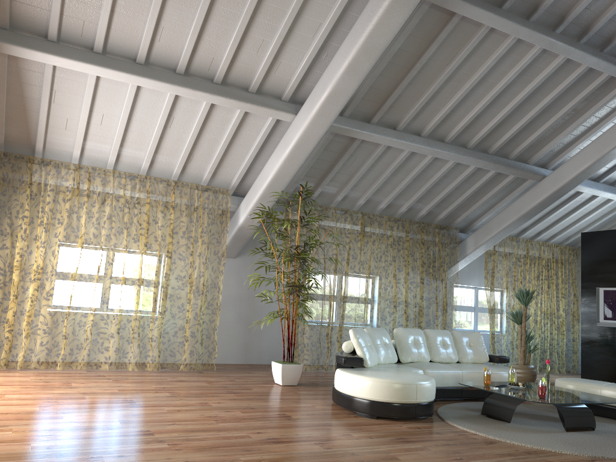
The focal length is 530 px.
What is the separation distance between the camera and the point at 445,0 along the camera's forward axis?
17.5 feet

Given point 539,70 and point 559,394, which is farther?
point 539,70

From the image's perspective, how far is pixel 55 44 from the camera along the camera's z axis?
531 cm

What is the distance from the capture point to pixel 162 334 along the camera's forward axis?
12.3m

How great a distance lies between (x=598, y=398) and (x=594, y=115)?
4327 mm

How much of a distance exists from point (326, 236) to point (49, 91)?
8266mm

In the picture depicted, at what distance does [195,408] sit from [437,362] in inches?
136

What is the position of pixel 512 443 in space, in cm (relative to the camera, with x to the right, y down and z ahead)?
(167, 174, 436)

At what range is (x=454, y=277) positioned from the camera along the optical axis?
582 inches

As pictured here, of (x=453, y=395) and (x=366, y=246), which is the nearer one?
(x=453, y=395)

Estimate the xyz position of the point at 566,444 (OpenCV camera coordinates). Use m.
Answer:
(2.13, 1.76, 4.40)

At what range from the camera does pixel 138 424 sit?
412cm

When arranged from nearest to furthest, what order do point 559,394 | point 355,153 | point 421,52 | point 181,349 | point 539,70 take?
1. point 559,394
2. point 421,52
3. point 539,70
4. point 355,153
5. point 181,349

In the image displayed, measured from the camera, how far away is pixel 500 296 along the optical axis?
15728mm

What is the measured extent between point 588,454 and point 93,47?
5.85 meters

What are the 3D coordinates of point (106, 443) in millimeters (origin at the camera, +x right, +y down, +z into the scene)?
(-1346, 1414, 3558)

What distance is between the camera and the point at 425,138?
7421 mm

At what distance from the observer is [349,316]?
1304cm

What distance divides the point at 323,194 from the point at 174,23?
3.69 metres

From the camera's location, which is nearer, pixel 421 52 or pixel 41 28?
pixel 41 28

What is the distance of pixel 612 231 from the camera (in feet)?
29.4

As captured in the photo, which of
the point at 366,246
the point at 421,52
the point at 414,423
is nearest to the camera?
the point at 414,423

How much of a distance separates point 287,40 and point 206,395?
3.87 m
